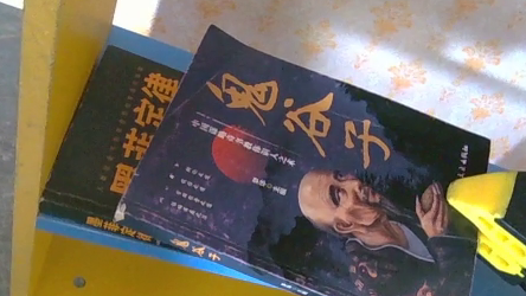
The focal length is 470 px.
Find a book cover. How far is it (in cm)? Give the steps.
Position in the image: (283, 173)
Endpoints: (162, 123), (475, 252)
Span in the image = sqrt((475 - 162)^2 + (252 - 123)^2) = 339 px
True span ≈ 21.0 cm
Depth = focal length * true span / span in the image = 470 * 21.0 / 339 = 29.1 cm
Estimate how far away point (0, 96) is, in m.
0.477
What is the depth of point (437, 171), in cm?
31.0
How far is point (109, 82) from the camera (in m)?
0.301
